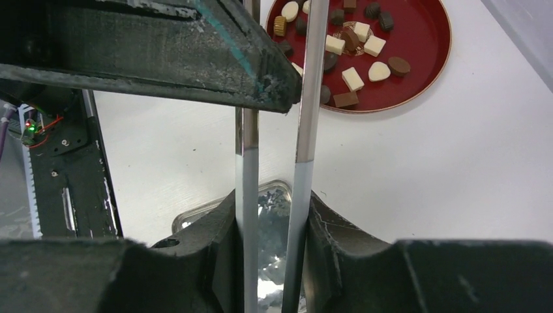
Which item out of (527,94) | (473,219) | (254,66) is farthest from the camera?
(527,94)

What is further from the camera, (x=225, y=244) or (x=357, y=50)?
(x=357, y=50)

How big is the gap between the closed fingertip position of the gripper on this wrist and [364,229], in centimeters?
29.7

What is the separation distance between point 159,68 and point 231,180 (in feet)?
1.19

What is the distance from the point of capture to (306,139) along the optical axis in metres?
0.10

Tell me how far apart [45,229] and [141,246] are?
0.53m

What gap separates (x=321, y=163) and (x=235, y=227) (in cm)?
34.5

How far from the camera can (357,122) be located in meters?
0.45

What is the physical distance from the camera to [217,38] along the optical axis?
3.13 inches

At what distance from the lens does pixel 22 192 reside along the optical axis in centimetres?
45.6

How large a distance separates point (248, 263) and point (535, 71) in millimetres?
574

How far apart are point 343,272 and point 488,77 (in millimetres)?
538

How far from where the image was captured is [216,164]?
0.45m

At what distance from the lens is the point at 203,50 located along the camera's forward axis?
8.1 cm

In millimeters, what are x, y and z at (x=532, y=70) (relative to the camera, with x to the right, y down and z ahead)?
(413, -140, 449)

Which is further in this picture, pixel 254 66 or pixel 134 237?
pixel 134 237

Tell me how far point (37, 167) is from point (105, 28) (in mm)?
520

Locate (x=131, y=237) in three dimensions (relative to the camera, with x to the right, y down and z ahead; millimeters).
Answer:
(-218, 122, 425)

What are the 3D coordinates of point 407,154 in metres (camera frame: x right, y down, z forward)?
(0.201, -0.005, 0.427)

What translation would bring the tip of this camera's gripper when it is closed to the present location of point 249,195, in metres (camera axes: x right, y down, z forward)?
(-0.008, -0.003, -0.049)

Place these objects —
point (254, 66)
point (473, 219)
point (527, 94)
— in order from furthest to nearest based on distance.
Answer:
point (527, 94), point (473, 219), point (254, 66)

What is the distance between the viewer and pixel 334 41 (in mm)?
469

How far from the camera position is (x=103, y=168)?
0.46 m

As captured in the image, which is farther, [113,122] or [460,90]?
[113,122]

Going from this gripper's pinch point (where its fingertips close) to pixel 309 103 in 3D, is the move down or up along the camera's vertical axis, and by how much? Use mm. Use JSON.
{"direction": "up", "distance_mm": 34}

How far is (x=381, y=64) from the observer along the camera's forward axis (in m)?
0.45

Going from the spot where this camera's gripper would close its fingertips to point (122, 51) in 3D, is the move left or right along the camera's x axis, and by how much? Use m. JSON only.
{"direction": "left", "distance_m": 0.043}
